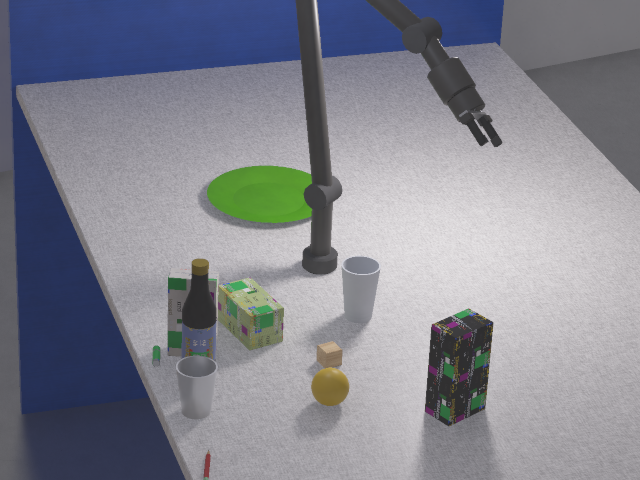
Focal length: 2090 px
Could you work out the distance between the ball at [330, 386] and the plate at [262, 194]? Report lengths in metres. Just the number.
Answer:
0.82
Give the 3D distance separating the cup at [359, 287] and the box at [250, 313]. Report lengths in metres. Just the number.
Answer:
0.22
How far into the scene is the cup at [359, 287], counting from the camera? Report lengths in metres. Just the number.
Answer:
3.85
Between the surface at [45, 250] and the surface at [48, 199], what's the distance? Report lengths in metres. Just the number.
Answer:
0.14
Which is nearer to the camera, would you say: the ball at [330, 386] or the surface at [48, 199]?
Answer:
ball at [330, 386]
